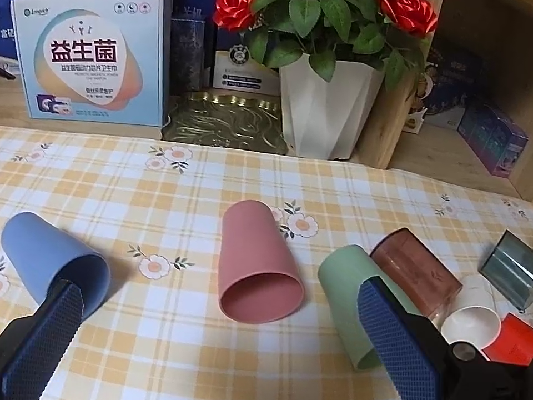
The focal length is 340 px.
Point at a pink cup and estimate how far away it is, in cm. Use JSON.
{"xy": [257, 264], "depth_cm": 25.6}
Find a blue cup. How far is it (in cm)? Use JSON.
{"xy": [51, 258], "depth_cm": 23.8}
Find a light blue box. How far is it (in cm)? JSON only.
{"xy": [93, 58], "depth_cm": 50.7}
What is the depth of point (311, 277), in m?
0.333
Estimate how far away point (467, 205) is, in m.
0.452
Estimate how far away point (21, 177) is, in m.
0.411
